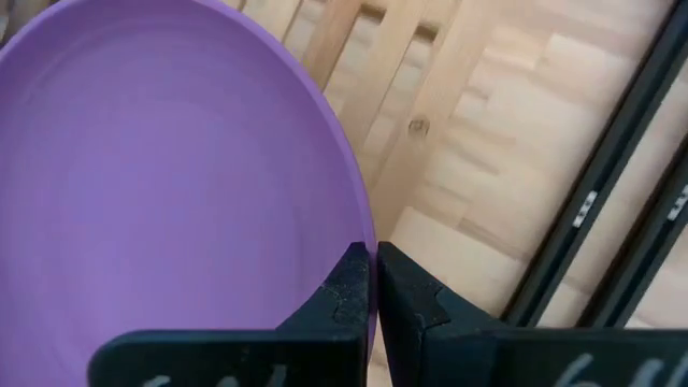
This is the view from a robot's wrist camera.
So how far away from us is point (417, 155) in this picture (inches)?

5.9in

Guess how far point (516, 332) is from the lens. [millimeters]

37mm

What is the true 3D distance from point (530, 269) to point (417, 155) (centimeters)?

20.5cm

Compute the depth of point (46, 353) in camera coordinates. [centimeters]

14.9cm

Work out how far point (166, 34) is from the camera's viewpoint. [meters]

0.131m

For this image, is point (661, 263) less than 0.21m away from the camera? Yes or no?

no

